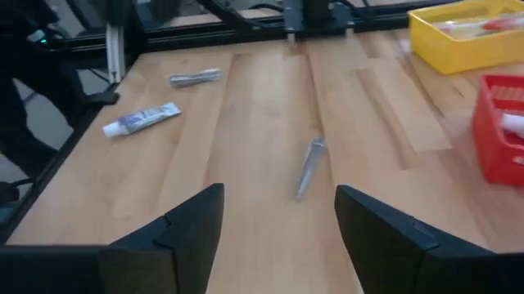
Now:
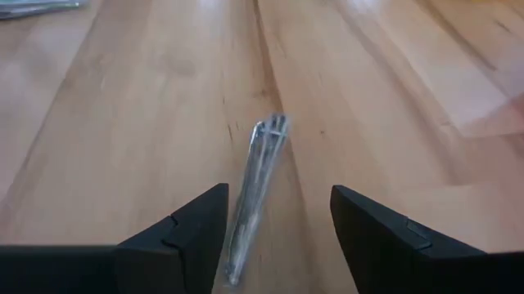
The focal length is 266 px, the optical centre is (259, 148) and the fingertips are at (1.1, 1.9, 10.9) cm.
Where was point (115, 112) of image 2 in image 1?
[243, 134]
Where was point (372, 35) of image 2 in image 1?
[377, 96]
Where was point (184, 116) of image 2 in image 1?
[276, 137]
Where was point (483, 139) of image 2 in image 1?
[425, 151]
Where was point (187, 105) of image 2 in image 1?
[276, 133]
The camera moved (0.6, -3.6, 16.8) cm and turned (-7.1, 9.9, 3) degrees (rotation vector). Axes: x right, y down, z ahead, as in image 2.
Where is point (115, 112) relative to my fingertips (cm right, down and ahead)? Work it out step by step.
In image 1: (243, 134)
Lens distortion: small
Without the rotation = (243, 134) rotated by (7.1, -9.9, -3) degrees = (194, 102)
Shift in x = 194 - 115 = 79 px
Pixels from centre = 194 - 259 = -65 px
Depth = (focal length * move right - pixels from centre * move ahead) / shift = (266 * 0.6 - (-65) * 16.8) / 79 = (159.6 - (-1092)) / 79 = 1251.6 / 79 = 15.8 cm
Right of the camera ~ -8.7 cm
Down from the camera ~ -2.2 cm
From the fingertips = (right, down, depth) - fingertips = (-8.7, -2.2, 15.8) - (1.1, 1.9, 10.9) = (-9.8, -4.1, 4.9) cm
Is that point where the fingertips would close? no
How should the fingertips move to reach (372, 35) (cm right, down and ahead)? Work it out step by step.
In image 1: (377, 96)
Lens distortion: small
Without the rotation = (377, 96) rotated by (7.1, -9.9, -3) degrees = (325, 60)
Shift in x = 325 - 372 = -47 px
Pixels from centre = 325 - 259 = 66 px
Depth = (focal length * move right - pixels from centre * move ahead) / shift = (266 * 0.6 - 66 * 16.8) / (-47) = (159.6 - 1108.8) / (-47) = -949.2 / (-47) = 20.2 cm
Right of the camera = (x - centre x) * depth / focal length = (372 - 259) * 20.2 / 266 = 8.6 cm
Down from the camera = (y - centre y) * depth / focal length = (35 - 148) * 20.2 / 266 = -8.6 cm
From the fingertips = (right, down, depth) - fingertips = (8.6, -8.6, 20.2) - (1.1, 1.9, 10.9) = (7.5, -10.5, 9.3) cm
Is that point where the fingertips would close? no
